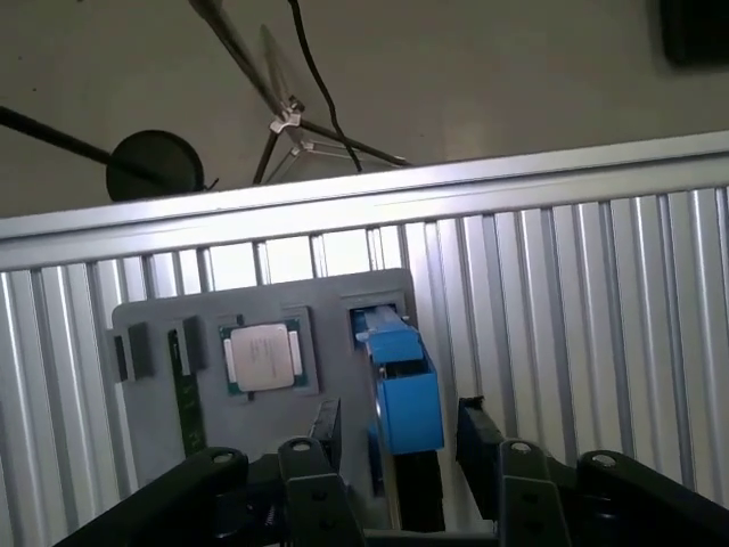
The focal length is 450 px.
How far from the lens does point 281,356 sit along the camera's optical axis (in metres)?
0.289

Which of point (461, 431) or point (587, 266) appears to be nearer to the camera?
point (461, 431)

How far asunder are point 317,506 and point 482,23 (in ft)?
4.173

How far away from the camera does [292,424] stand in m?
0.304

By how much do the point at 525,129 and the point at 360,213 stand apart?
38.04 inches

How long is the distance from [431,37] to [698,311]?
1024 mm

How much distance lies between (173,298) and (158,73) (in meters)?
1.068

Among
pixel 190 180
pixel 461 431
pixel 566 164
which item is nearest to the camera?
pixel 461 431

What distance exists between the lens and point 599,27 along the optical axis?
1.110m

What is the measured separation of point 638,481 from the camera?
0.292 feet

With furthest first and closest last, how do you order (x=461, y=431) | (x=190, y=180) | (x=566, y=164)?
(x=190, y=180)
(x=566, y=164)
(x=461, y=431)

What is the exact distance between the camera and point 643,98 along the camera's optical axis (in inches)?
43.75

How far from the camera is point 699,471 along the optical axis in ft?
1.015

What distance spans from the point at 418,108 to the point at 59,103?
0.929 metres

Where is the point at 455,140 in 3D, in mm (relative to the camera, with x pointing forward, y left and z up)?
(1125, -223, 342)

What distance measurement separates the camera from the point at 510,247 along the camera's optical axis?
307 millimetres

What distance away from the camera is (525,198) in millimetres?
306

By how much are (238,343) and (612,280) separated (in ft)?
0.849

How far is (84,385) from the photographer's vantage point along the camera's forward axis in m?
0.313

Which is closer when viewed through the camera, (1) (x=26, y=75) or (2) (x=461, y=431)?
(2) (x=461, y=431)

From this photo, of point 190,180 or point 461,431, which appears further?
point 190,180

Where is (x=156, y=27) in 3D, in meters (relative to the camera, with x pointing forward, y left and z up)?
(1.128, 0.537, 0.634)

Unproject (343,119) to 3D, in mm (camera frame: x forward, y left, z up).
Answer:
(1126, 59, 397)
